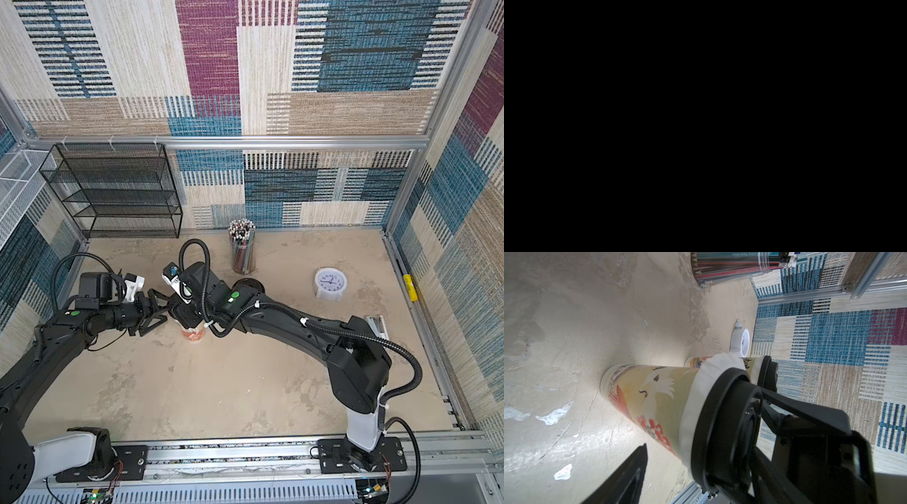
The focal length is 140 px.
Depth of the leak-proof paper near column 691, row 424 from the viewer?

8.8 cm

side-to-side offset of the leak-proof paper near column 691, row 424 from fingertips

0.5 cm to the left

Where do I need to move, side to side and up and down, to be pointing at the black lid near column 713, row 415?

0.8 cm to the right, 3.0 cm up

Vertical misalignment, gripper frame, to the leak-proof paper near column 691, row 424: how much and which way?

2.2 cm up

